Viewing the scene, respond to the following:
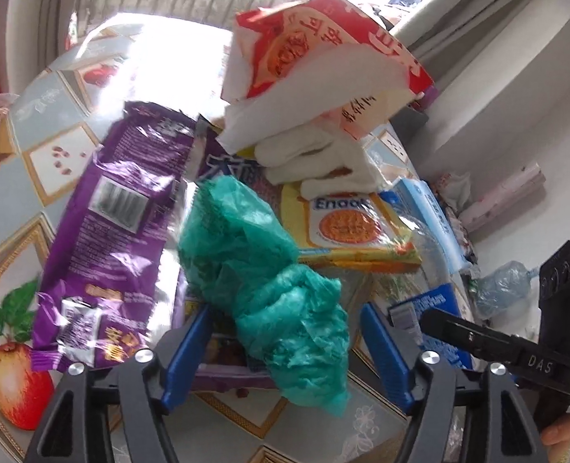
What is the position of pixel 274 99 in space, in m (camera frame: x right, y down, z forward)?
(-0.007, -0.092, 0.159)

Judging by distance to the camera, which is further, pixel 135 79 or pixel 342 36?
pixel 135 79

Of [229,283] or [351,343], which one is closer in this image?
[229,283]

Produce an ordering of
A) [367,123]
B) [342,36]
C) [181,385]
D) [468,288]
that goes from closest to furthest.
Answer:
[181,385] < [342,36] < [367,123] < [468,288]

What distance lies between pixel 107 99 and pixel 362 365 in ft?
1.086

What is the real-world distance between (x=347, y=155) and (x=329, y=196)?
1.35 inches

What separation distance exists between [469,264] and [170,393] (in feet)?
5.066

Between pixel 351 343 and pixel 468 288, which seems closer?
pixel 351 343

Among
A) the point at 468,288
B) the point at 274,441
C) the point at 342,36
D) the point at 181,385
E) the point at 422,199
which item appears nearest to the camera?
the point at 181,385

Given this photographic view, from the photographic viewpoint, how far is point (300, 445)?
11.7cm

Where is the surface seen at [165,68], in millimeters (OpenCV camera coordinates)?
(-147, -205, 241)

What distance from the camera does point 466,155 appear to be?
1.195 meters

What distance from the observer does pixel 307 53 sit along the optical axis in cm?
15.3

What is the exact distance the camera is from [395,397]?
6.4cm

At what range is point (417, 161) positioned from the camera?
1289 millimetres

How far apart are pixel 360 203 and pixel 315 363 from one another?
4.19 inches

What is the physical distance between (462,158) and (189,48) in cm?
154.5

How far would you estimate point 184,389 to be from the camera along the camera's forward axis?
0.066m

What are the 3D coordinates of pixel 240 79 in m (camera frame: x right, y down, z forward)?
(-0.035, -0.121, 0.173)

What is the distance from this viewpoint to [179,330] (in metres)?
0.083

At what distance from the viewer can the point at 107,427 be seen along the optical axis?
46mm

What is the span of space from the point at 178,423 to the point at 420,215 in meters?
0.288

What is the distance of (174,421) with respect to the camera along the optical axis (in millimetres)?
98
